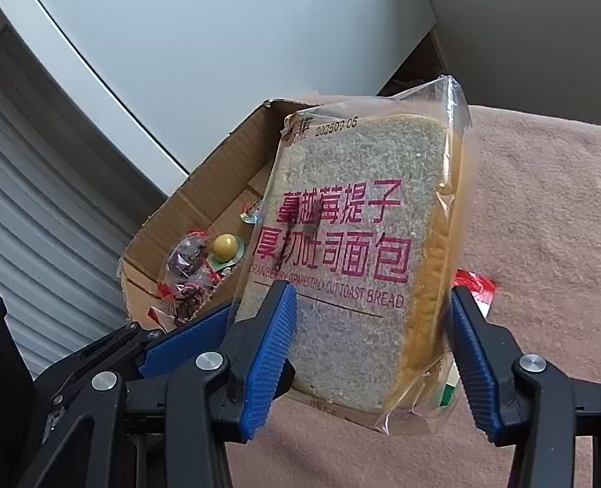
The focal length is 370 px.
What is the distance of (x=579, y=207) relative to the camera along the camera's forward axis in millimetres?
202

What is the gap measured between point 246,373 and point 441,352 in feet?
0.18

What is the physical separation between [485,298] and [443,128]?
0.15 m

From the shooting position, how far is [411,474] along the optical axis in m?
0.18

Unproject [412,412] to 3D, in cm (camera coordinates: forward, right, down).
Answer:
(9.6, 3.1, 5.1)

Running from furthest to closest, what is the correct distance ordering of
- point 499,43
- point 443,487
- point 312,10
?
point 499,43
point 312,10
point 443,487

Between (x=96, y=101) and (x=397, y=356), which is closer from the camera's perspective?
(x=397, y=356)

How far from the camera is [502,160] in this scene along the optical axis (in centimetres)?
26.0

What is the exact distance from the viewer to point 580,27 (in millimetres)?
437

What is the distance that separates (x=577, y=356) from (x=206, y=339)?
0.657ft

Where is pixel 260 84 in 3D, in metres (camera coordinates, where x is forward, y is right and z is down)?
(0.480, -0.062, -0.221)

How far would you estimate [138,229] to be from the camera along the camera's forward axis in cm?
56.5

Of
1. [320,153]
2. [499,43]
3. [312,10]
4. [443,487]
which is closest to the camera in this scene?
[320,153]

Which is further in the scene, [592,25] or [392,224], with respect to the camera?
[592,25]

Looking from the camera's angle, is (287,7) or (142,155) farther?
(287,7)

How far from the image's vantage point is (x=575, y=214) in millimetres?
202

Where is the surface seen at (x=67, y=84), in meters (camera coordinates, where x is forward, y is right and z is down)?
(0.313, -0.264, -0.158)

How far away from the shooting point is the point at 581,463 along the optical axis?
0.13 m

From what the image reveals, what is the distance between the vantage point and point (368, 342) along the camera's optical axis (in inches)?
3.94

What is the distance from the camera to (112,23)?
32.3cm

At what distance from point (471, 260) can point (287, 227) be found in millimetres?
162

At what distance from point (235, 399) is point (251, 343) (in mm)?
18

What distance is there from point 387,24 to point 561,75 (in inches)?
15.33
